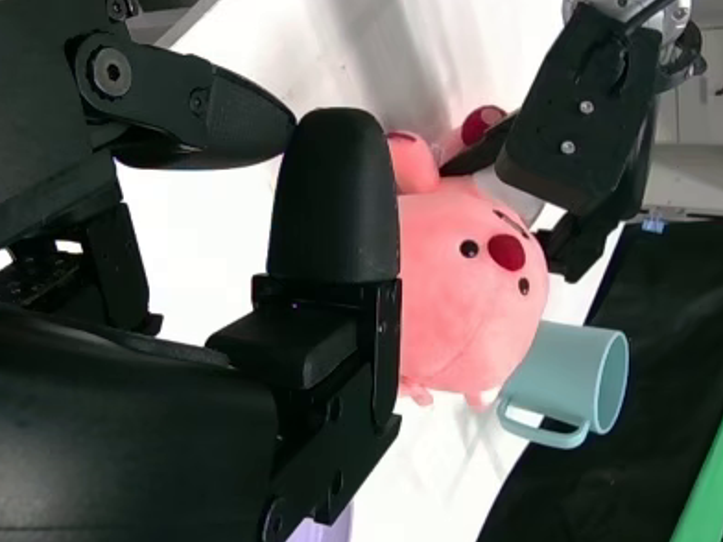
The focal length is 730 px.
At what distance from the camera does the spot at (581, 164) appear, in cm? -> Close to 32.3 cm.
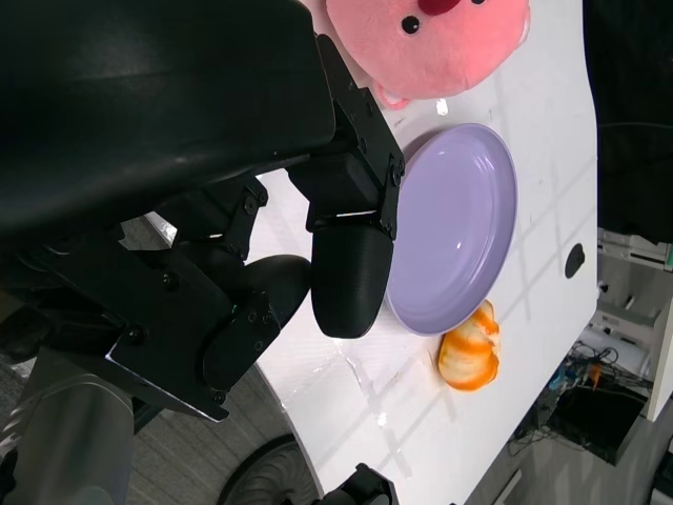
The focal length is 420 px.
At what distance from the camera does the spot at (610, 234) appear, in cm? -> Close to 96.7 cm.
